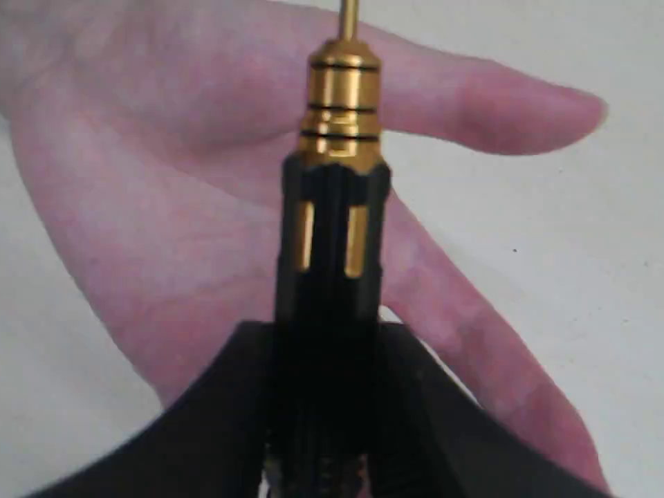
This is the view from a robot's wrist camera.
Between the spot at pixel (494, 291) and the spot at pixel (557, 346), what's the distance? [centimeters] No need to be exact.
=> Around 4 cm.
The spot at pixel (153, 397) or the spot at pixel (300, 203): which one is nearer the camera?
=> Closer: the spot at pixel (300, 203)
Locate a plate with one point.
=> I don't see any plate in this image.
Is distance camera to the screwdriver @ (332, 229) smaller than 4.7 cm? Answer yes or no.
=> no
